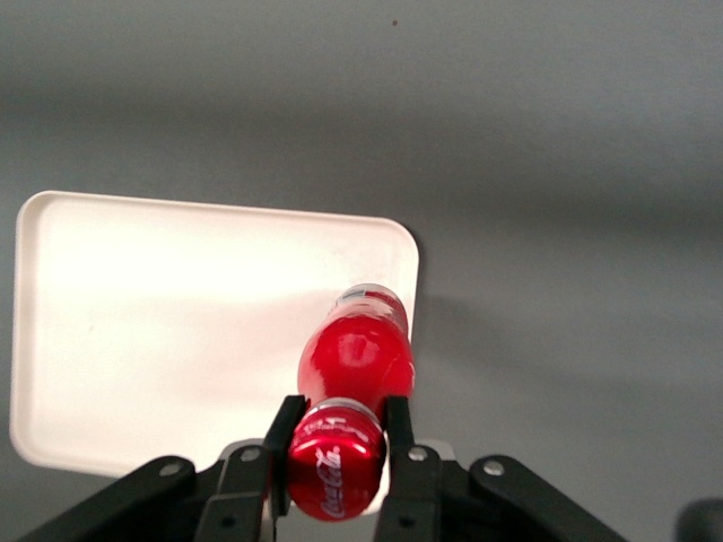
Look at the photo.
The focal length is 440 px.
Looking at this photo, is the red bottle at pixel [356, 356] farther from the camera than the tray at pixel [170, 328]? No
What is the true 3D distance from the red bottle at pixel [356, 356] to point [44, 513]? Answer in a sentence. Between the red bottle at pixel [356, 356] and point [44, 513], the distance is 45.8 centimetres.
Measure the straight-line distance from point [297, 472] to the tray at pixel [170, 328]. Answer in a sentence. The estimated distance from the tray at pixel [170, 328] to point [297, 472] is 32.5 centimetres.
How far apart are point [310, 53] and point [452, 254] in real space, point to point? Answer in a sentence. As the crow flies, point [310, 53] to point [452, 254] is 21.1 centimetres.
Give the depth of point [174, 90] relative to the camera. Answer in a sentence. In camera coordinates, point [174, 90] has a depth of 38.2 centimetres.
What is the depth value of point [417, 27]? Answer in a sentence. Measured from the camera, point [417, 27] is 36.2 centimetres away.
